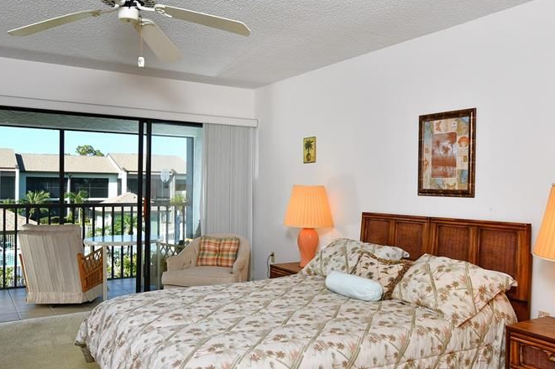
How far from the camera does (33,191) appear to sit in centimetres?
607

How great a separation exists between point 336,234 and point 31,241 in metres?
3.13

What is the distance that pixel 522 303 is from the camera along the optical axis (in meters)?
3.03

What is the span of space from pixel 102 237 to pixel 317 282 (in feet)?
10.8

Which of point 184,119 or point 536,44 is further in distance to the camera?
point 184,119

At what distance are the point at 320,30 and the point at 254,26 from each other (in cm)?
48

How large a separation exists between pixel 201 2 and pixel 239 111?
2.76m

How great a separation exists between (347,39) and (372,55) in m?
0.44

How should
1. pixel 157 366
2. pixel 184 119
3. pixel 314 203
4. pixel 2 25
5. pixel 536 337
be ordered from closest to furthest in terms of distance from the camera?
pixel 157 366 < pixel 536 337 < pixel 2 25 < pixel 314 203 < pixel 184 119

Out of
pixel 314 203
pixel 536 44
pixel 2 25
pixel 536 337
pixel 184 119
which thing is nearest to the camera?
pixel 536 337

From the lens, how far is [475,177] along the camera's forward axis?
338cm

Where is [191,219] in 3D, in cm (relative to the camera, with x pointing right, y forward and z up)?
(-98, 574, -40)

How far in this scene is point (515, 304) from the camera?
3057 millimetres

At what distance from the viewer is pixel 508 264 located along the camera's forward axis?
10.2ft

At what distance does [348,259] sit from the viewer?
3.72m

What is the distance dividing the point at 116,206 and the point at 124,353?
384 centimetres

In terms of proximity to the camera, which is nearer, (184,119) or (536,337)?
(536,337)

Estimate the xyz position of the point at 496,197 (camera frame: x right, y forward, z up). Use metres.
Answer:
(1.44, 3.25, -0.09)

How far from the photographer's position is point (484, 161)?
333cm

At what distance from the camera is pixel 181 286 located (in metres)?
4.79

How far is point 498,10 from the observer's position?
10.6 ft

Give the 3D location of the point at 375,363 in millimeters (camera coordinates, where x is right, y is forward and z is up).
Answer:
(466, 2358, -850)

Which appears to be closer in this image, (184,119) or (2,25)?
(2,25)
